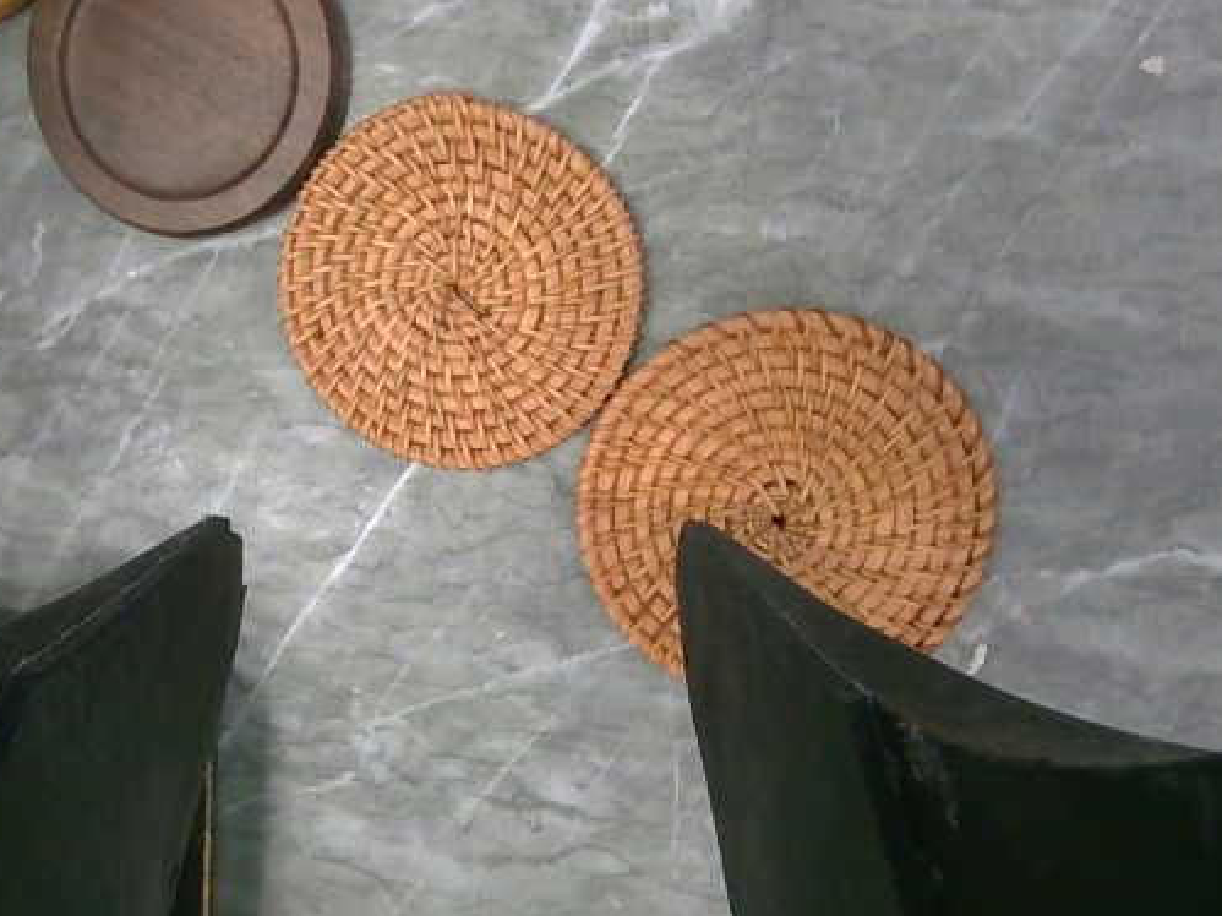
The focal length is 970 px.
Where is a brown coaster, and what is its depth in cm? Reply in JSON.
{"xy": [802, 429], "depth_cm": 24.8}
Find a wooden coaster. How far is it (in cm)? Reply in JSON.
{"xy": [187, 62], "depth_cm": 25.7}
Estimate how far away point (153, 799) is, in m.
0.110
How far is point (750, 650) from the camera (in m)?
0.104
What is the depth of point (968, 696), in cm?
8.1
